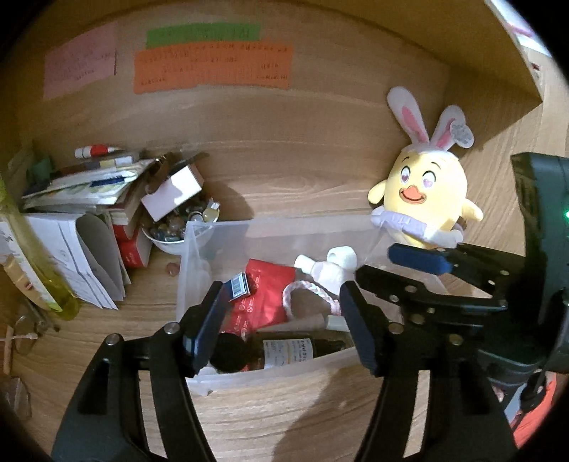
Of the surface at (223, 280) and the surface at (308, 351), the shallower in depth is the surface at (308, 351).
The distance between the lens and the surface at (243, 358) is 4.4 in.
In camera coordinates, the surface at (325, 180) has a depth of 14.4 in.
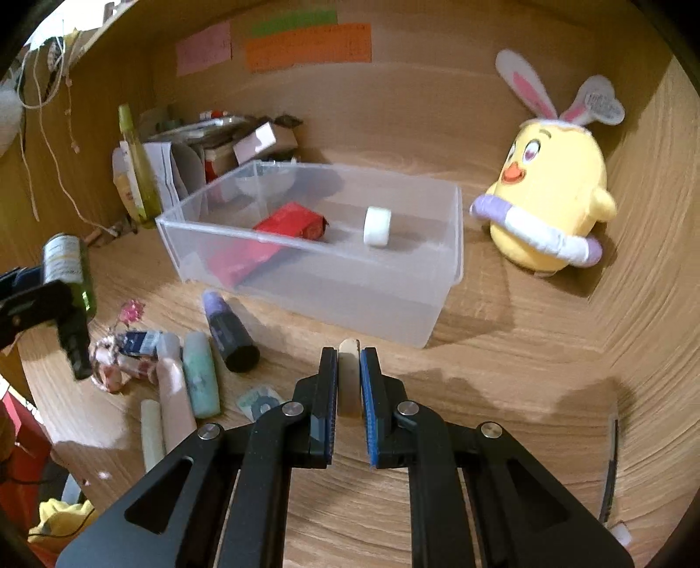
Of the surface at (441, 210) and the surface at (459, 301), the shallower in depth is the surface at (459, 301).
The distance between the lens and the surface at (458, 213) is 8.1 in.
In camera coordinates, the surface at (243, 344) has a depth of 6.6 in.
